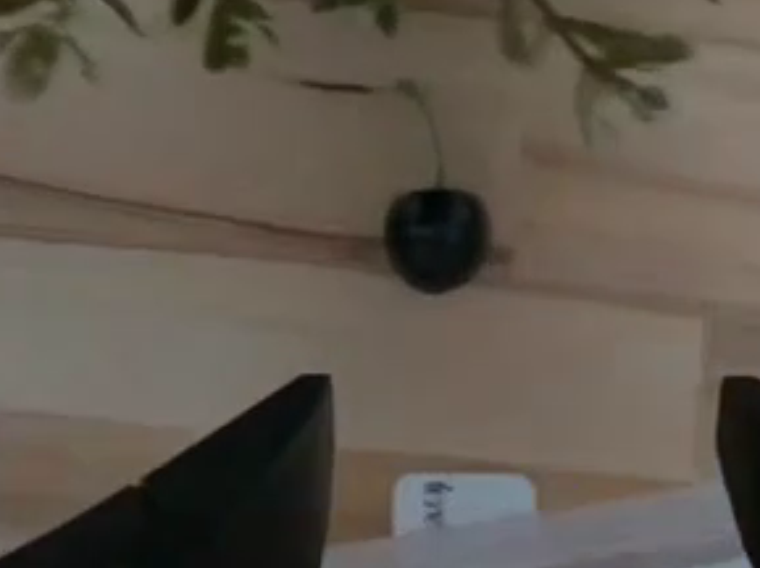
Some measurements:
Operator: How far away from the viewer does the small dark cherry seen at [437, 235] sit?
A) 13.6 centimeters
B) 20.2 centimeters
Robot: B
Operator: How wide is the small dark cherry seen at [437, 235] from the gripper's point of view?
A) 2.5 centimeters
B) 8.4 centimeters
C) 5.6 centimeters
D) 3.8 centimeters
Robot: A
